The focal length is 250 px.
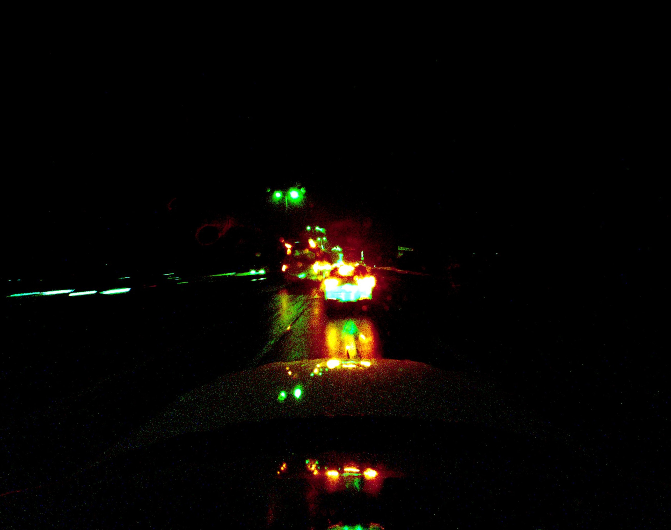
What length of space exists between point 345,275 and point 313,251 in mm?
10054

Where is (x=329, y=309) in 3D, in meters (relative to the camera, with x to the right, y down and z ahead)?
(-0.34, 1.51, 8.38)

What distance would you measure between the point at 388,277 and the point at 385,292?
50.0 ft

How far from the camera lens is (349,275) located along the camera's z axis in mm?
8470

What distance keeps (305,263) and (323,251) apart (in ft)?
25.0

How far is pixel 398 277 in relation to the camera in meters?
24.8

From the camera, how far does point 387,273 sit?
35023 millimetres

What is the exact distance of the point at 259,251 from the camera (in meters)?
78.8

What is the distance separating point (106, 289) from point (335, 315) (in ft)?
34.3

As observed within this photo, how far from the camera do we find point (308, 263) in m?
18.1

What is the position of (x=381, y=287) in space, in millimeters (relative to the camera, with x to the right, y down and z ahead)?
(2578, 1505, 15662)

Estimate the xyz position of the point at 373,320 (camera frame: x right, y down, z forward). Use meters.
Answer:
(0.90, 1.53, 6.85)

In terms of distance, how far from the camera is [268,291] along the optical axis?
1445 centimetres

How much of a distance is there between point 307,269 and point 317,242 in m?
2.03

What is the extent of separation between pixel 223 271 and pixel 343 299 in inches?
1242

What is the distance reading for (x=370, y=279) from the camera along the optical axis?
8.90 metres

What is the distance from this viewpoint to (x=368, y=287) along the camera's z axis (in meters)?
8.43

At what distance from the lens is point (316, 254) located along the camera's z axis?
713 inches
